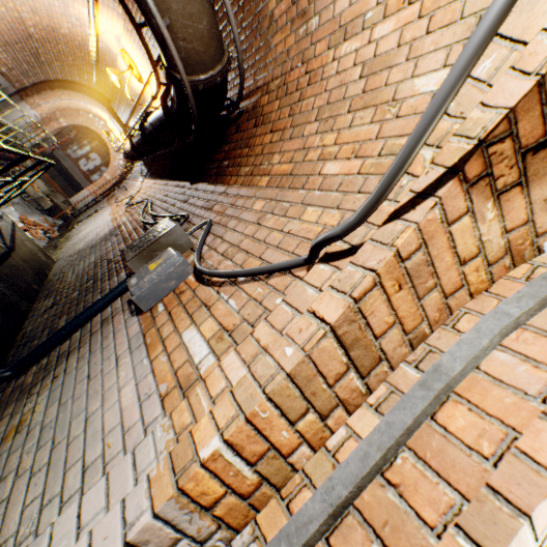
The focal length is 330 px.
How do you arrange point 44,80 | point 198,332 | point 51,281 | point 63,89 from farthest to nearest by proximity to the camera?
point 63,89
point 44,80
point 51,281
point 198,332

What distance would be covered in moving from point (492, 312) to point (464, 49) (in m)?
0.71

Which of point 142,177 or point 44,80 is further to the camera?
point 44,80

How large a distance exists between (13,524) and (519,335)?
1.86 meters

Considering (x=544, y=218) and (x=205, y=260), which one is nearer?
(x=544, y=218)

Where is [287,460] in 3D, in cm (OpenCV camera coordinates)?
(4, 51, 94)

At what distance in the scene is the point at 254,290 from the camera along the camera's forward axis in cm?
155

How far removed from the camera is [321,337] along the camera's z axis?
0.88 metres

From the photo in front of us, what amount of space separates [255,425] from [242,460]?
10cm

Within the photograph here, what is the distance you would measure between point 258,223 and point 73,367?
4.84 ft

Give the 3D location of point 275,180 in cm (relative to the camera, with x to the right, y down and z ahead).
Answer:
(1, -62, 218)

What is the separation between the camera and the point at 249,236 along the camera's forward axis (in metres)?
1.99

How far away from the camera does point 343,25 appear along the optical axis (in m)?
1.91

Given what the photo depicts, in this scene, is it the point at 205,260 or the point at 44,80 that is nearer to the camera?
the point at 205,260

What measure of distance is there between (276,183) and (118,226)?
4.33 metres

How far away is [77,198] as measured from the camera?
1829 centimetres

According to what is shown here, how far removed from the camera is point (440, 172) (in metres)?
0.95

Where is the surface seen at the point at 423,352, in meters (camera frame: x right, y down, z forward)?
(0.46, 0.24, 1.05)

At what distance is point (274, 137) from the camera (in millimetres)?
2474

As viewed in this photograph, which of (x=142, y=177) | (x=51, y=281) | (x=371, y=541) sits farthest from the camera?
(x=142, y=177)

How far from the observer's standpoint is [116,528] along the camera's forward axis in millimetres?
803

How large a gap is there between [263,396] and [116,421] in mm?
909

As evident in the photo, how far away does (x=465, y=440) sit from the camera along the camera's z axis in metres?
0.84
